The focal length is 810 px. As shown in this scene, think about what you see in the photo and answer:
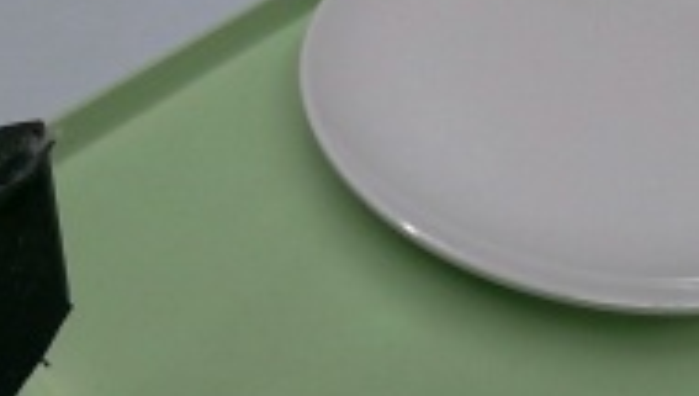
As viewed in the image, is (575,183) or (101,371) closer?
(101,371)

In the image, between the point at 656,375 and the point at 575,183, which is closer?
the point at 656,375

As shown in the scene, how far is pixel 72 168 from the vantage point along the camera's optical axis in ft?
0.85

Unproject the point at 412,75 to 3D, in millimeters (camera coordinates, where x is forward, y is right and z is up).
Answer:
(287, 23, 44)

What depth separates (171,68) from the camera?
0.28 metres

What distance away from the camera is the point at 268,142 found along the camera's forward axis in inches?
10.49

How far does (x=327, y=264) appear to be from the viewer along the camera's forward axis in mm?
232

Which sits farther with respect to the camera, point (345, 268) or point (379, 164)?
point (379, 164)

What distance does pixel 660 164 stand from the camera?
25.4 cm

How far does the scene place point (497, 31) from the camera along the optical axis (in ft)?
0.99

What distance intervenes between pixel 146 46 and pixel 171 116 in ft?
0.15

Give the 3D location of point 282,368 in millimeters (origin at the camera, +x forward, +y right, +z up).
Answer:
(211, -17, -43)

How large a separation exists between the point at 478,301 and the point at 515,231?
0.03 meters

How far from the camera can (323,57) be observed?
283 millimetres

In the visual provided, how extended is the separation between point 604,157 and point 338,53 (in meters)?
0.10

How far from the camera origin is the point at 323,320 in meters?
0.22

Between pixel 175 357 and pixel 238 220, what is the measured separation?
48 mm

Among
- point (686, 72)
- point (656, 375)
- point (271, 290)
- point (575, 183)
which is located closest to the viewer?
point (656, 375)

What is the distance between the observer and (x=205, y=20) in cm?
31.8

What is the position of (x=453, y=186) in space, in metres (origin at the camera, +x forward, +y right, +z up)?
(0.249, 0.033, 0.004)

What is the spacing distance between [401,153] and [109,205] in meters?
0.09

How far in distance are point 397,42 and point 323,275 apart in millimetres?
109

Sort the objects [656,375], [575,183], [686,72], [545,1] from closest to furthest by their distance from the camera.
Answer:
[656,375], [575,183], [686,72], [545,1]
